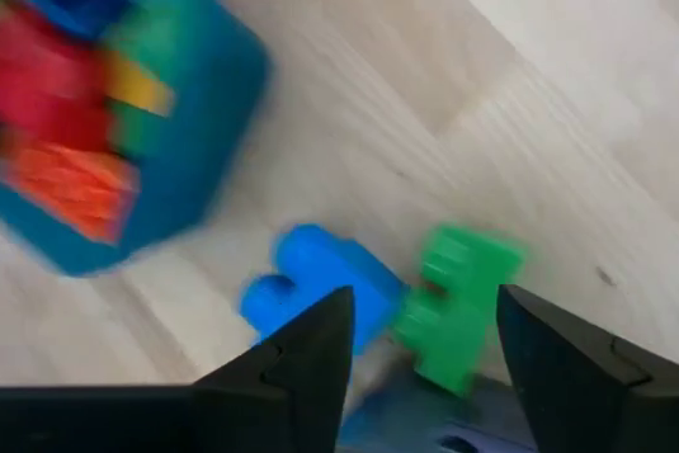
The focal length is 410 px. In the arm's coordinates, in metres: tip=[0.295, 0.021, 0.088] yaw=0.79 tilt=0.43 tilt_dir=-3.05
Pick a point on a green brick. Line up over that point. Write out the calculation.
Green brick: pixel (457, 305)
Going straight down, the gripper lands at: (461, 264)
Gap right in the picture ≈ -0.001 m
Gap up in the picture ≈ -0.016 m
Picture right, in the arm's axes = (cos(yaw), sin(yaw)) = (cos(0.79), sin(0.79)) = (0.704, 0.710)
Picture up, in the arm's axes = (-sin(yaw), cos(yaw)) = (-0.710, 0.704)
Move = gap right * picture right + gap up * picture up = -0.001 * (0.704, 0.710) + (-0.016) * (-0.710, 0.704) = (0.011, -0.012) m
New position = tip + move = (0.295, 0.021) + (0.011, -0.012) = (0.306, 0.009) m
Distance to move = sqrt(0.011^2 + (-0.012)^2) = 0.016 m
Already lined up (within 0.02 m)? 0.016 < 0.02, so yes
